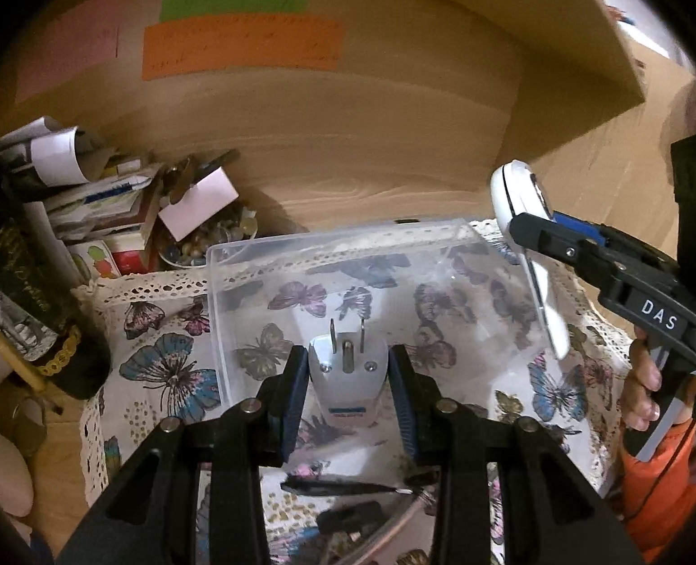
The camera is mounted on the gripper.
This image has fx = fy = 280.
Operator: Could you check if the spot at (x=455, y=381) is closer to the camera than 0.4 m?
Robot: Yep
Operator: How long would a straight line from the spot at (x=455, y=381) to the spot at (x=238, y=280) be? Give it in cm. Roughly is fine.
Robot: 22
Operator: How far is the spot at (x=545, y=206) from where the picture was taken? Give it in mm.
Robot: 130
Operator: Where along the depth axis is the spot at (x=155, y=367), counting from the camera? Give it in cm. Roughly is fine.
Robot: 17
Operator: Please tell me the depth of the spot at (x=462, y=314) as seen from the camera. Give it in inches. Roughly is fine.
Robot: 11
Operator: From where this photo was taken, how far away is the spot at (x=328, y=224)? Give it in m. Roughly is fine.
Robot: 0.38
